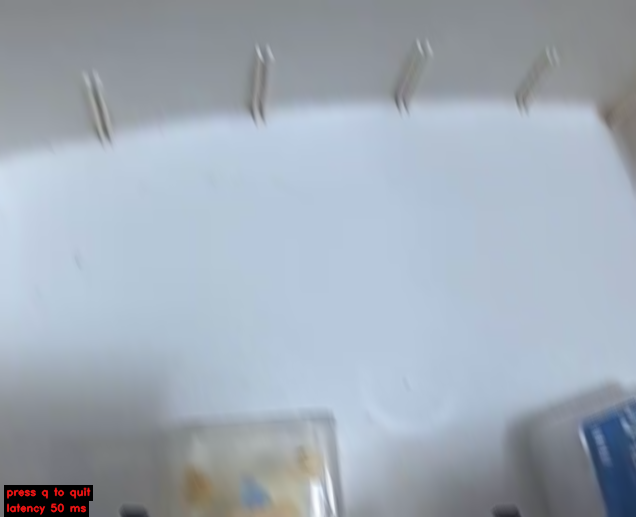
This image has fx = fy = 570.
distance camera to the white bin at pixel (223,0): 16.2cm.
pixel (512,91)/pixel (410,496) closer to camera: Pixel (410,496).
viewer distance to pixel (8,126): 17.9cm.
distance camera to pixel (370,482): 16.8cm.
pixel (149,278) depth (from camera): 18.5cm.
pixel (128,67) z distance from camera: 17.6cm.
